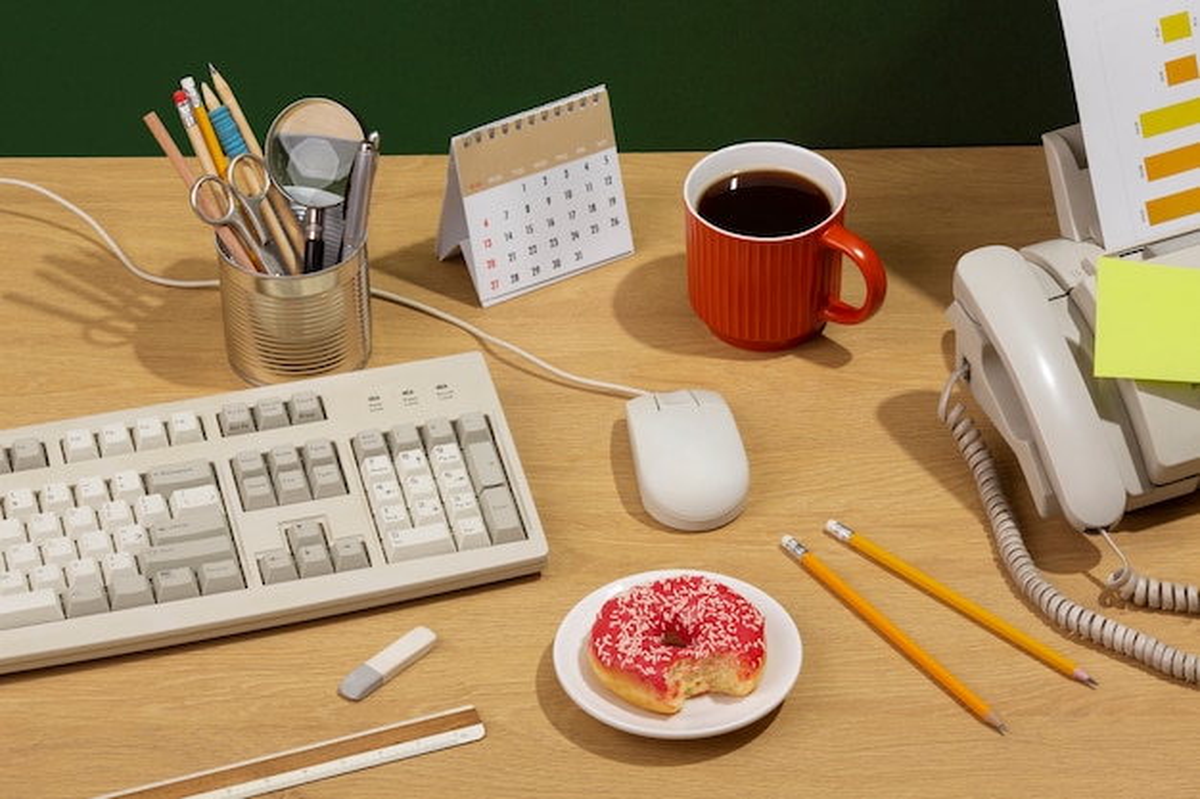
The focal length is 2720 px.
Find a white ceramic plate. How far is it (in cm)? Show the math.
Position in the image: (694, 707)
Edge pixels: (554, 667), (798, 671)
Apparent size = √((798 - 554)² + (671 - 667)²) = 244 px
Physical size ≈ 12.7 cm
Depth = focal length × physical size / apparent size = 2720 × 12.7 / 244 = 141.6 cm
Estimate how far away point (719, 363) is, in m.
1.658
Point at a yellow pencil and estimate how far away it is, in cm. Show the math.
Position in the image: (957, 602)
Edge pixels: (827, 524), (1095, 684)
Apparent size = √((1095 - 827)² + (684 - 524)²) = 312 px
Physical size ≈ 17.1 cm
Depth = focal length × physical size / apparent size = 2720 × 17.1 / 312 = 149.1 cm
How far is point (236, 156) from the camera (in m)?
1.562
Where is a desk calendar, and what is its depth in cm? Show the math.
Position in the image: (535, 198)
Edge pixels: (470, 273), (610, 108)
Apparent size = √((610 - 470)² + (273 - 108)²) = 216 px
Physical size ≈ 13.4 cm
Depth = focal length × physical size / apparent size = 2720 × 13.4 / 216 = 168.7 cm
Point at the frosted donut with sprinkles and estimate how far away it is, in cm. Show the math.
Position in the image: (677, 642)
Edge pixels: (589, 648), (765, 639)
Apparent size = √((765 - 589)² + (648 - 639)²) = 176 px
Physical size ≈ 9.2 cm
Depth = focal length × physical size / apparent size = 2720 × 9.2 / 176 = 142.2 cm
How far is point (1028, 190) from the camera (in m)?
1.798
